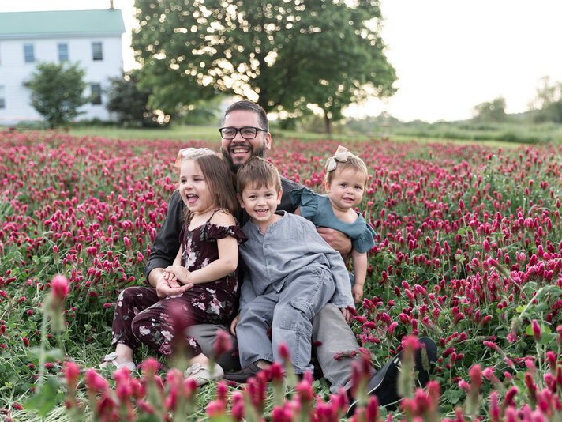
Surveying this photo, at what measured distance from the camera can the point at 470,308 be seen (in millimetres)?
3376

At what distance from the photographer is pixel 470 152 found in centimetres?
1168

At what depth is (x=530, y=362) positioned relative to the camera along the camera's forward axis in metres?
2.10

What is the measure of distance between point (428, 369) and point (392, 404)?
0.28 metres

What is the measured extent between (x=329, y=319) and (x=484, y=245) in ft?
4.27

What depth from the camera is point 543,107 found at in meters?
65.9

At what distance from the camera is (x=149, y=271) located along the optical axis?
428 centimetres

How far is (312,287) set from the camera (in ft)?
12.3

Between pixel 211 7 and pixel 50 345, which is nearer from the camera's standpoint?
pixel 50 345

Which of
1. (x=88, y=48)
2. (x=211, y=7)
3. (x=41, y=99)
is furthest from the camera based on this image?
(x=88, y=48)

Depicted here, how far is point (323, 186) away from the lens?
6.48 m

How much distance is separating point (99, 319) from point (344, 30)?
23732mm

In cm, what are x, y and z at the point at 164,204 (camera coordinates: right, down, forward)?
(-131, -8, 587)

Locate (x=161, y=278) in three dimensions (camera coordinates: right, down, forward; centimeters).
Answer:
(-91, 51, 396)

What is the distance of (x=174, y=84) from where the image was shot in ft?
93.6

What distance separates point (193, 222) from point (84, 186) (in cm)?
412

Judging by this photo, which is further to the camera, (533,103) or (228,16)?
(533,103)

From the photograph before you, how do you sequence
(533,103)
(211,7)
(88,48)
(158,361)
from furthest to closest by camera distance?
(533,103) → (88,48) → (211,7) → (158,361)

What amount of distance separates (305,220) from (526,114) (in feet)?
239

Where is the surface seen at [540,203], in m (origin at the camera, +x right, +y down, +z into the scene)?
(2.86, -0.08, 5.86)

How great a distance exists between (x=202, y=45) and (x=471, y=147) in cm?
1761

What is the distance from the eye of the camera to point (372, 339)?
11.2ft

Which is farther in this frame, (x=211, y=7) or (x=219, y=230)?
(x=211, y=7)
